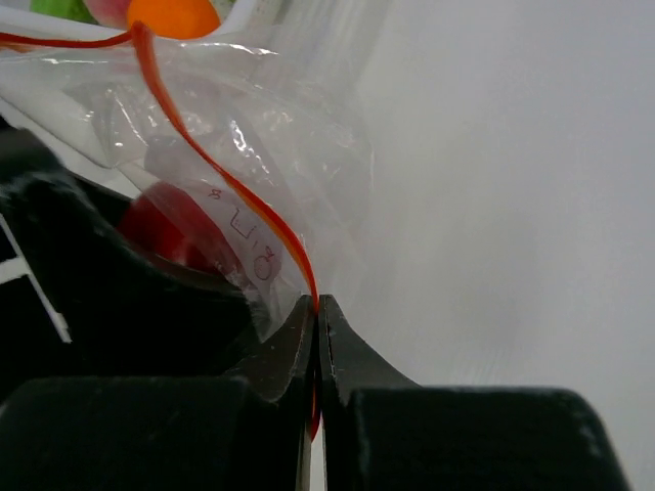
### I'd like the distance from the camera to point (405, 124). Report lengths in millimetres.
Around 345 millimetres.

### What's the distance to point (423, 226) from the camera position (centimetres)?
Around 32 centimetres.

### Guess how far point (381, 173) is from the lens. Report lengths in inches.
Around 13 inches.

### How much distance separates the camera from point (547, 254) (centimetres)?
Around 30 centimetres.

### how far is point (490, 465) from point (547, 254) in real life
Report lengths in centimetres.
Around 31 centimetres.

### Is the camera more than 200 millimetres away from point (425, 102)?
Yep.

